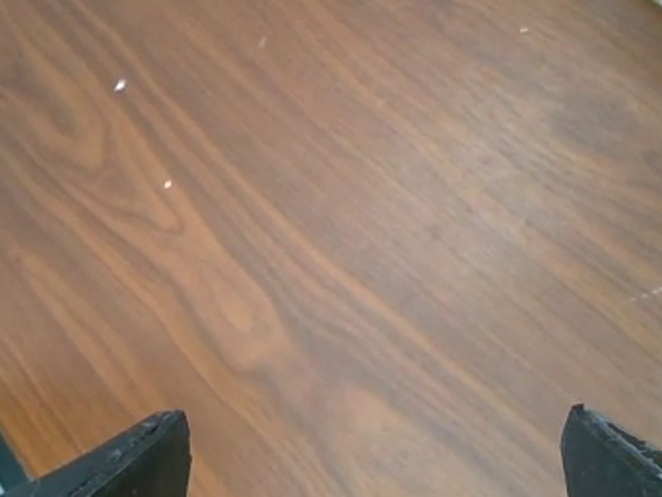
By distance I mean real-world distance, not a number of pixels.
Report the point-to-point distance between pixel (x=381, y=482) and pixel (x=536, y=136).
19 cm
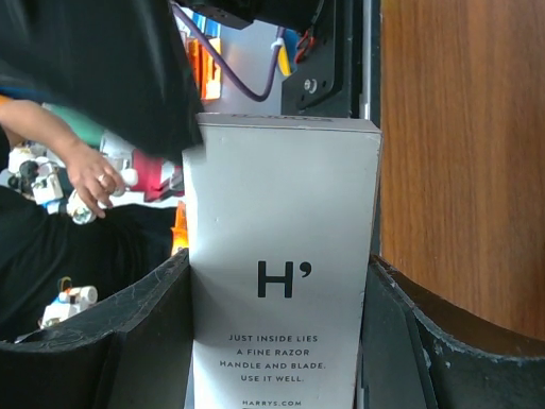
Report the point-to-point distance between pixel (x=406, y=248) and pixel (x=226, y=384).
18 cm
